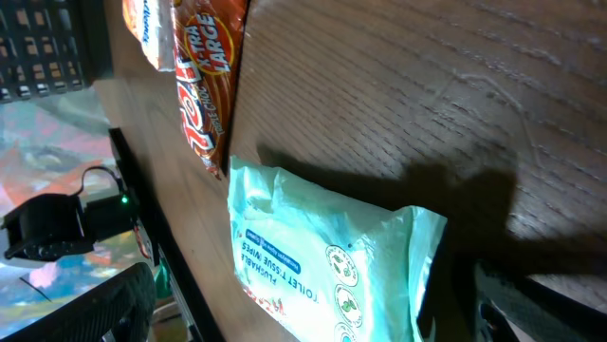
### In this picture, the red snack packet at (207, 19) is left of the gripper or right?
Should be left.

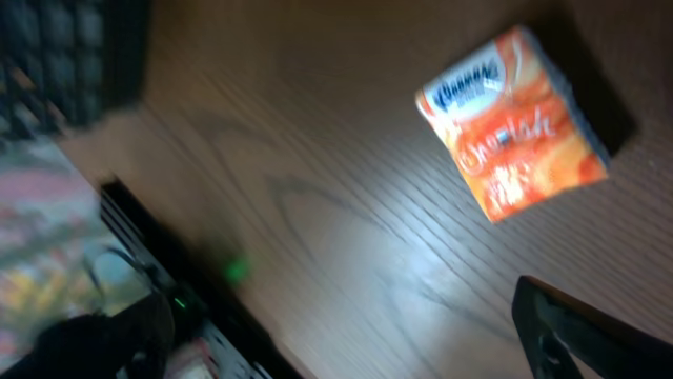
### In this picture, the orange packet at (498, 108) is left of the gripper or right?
Should be right.

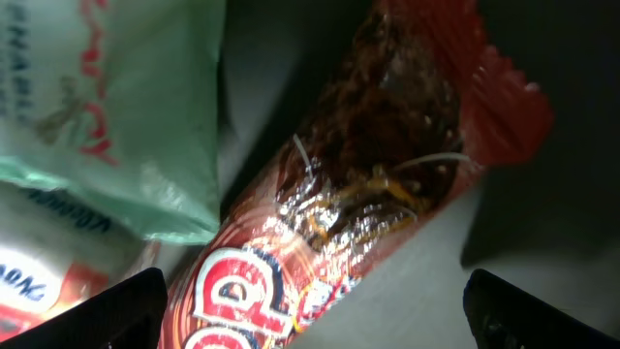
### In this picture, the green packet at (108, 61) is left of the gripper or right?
Should be left.

